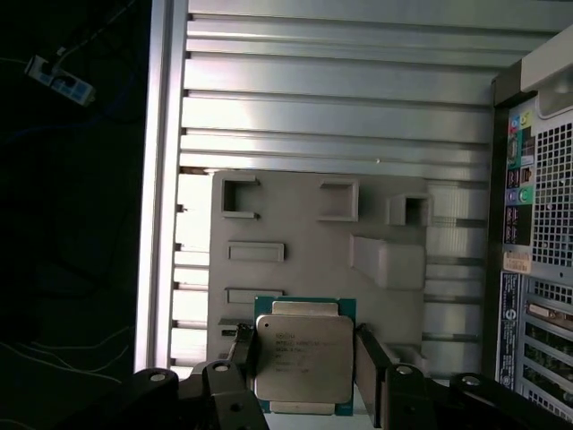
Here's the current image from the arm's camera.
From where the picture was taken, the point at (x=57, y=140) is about 119.4 centimetres away.
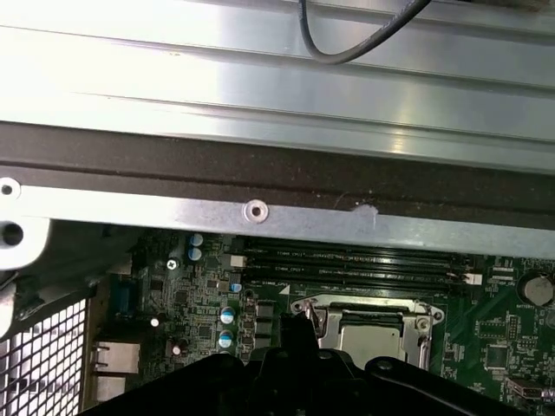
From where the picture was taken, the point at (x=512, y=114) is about 26.4 centimetres away.
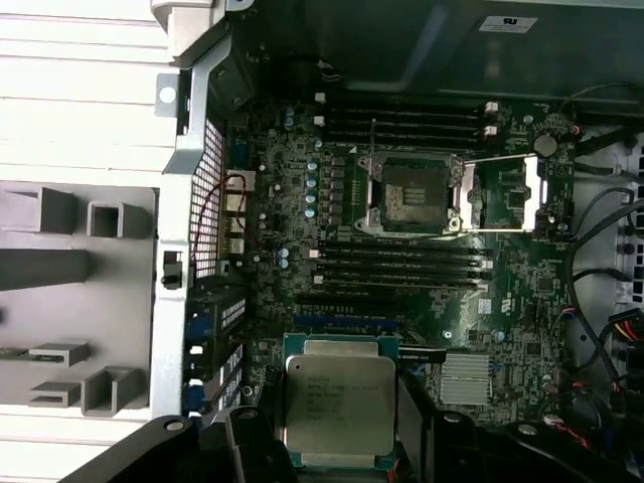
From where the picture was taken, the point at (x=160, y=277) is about 20.4 centimetres away.
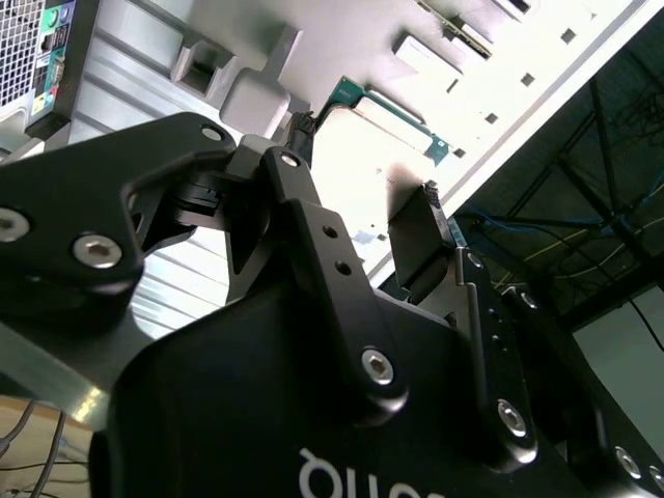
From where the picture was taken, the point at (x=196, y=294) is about 50.4 centimetres away.
